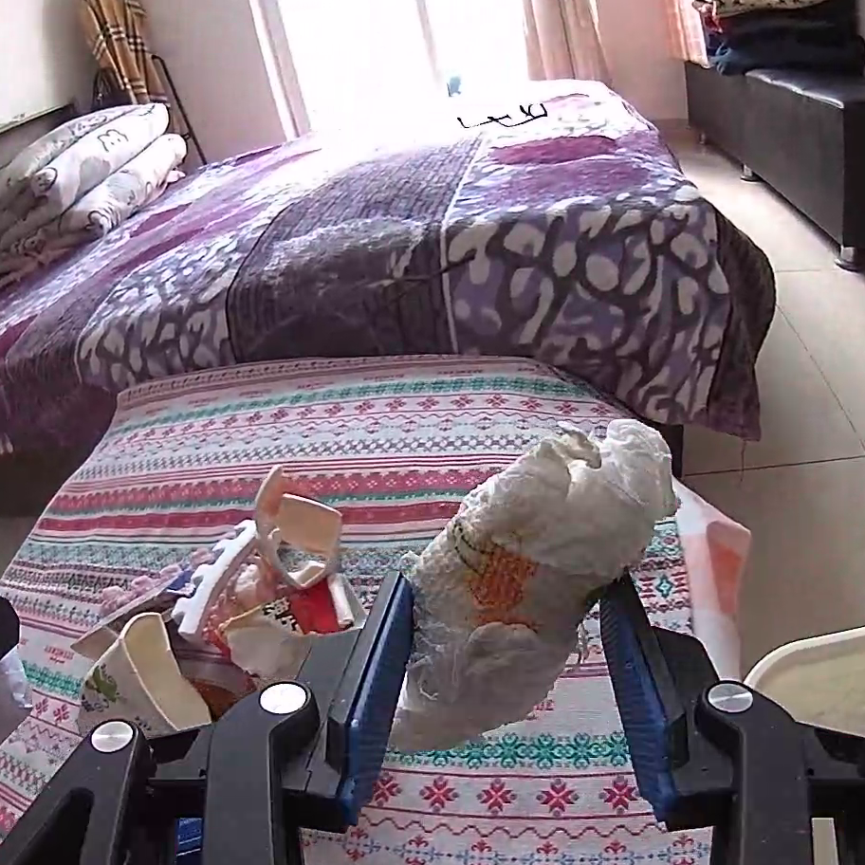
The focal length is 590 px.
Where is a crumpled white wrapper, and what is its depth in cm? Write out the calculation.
Location: (540, 566)
Endpoints: (441, 532), (581, 629)
Apparent size = √((581 − 441)² + (629 − 532)²) = 170 px
Actual size ≈ 3.4 cm
Distance = focal length × actual size ÷ apparent size = 590 × 3.4 ÷ 170 = 11.8 cm
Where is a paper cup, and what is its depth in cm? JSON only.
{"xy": [146, 680], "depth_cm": 24.6}
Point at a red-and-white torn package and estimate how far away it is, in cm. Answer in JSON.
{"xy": [313, 608], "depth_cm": 26.7}
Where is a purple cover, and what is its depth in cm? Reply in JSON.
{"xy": [369, 253], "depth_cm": 57.0}
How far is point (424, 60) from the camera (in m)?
2.139
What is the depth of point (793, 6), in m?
1.187
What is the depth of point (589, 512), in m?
0.105
